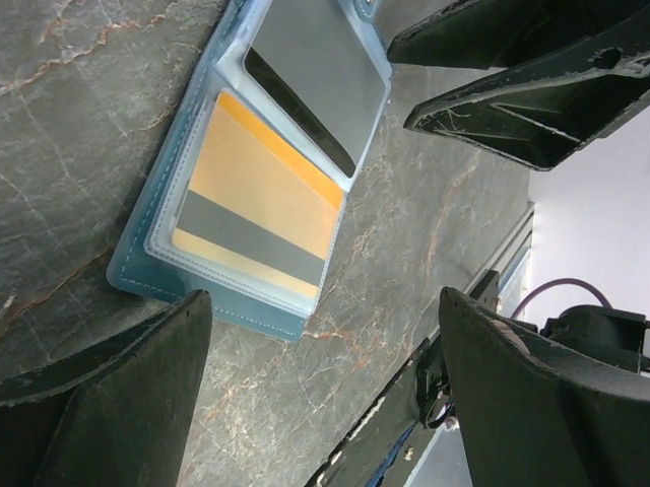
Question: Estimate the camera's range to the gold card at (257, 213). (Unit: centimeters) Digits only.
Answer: 16.4

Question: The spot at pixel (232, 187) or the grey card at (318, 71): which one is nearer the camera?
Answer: spot at pixel (232, 187)

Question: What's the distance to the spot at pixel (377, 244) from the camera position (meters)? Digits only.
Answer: 0.268

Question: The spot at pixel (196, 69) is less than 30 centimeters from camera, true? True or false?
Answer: true

